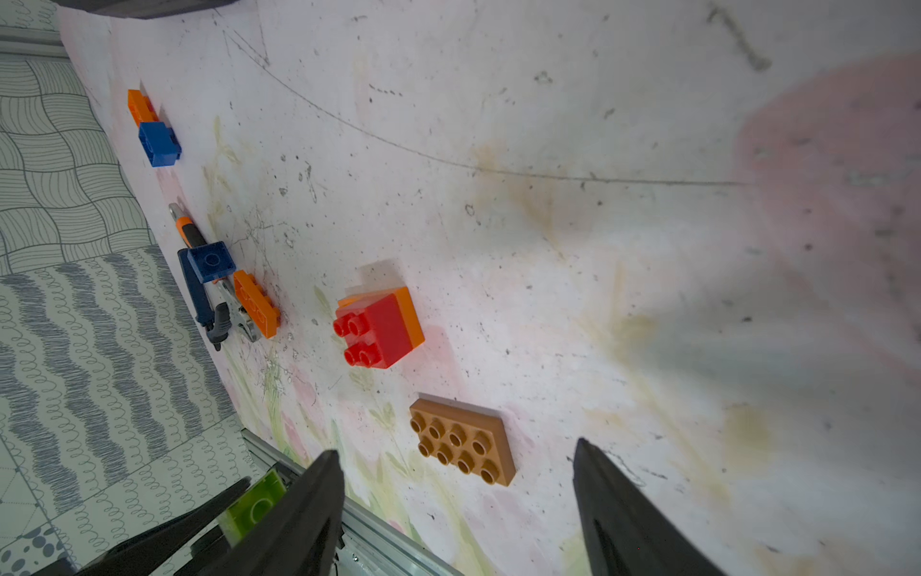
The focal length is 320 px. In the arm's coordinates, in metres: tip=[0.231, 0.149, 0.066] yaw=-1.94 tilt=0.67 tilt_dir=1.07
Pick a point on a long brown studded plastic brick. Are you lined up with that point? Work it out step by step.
Long brown studded plastic brick: at (462, 437)
Spot straight below the gripper: (543, 366)
Offset right in the picture ≈ -0.036 m
Offset up in the picture ≈ -0.052 m
Picture right, in the arm's axes = (cos(yaw), sin(yaw)) = (cos(-1.94), sin(-1.94)) = (-0.361, -0.933)
Picture up, in the arm's axes = (-sin(yaw), cos(yaw)) = (0.933, -0.361)
Move = offset right × picture right + offset up × picture up = -0.036 × (-0.361, -0.933) + (-0.052) × (0.933, -0.361) = (-0.036, 0.052) m
Goal = tip + move = (0.231, 0.149) + (-0.036, 0.052) = (0.195, 0.201) m
Length of the move = √((-0.036)² + 0.052²) = 0.063 m
Lined up (within 0.02 m)? 0.063 ≥ 0.02, so no
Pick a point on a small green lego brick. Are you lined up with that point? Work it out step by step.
Small green lego brick: at (241, 517)
Spot straight below the gripper: (543, 366)
Offset right in the picture ≈ -0.139 m
Offset up in the picture ≈ -0.113 m
Picture right, in the arm's axes = (cos(yaw), sin(yaw)) = (cos(-1.94), sin(-1.94)) = (-0.361, -0.933)
Picture up, in the arm's axes = (-sin(yaw), cos(yaw)) = (0.933, -0.361)
Move = offset right × picture right + offset up × picture up = -0.139 × (-0.361, -0.933) + (-0.113) × (0.933, -0.361) = (-0.055, 0.170) m
Goal = tip + move = (0.231, 0.149) + (-0.055, 0.170) = (0.176, 0.319) m
Length of the move = √((-0.055)² + 0.170²) = 0.179 m
Lined up (within 0.02 m)? 0.179 ≥ 0.02, so no
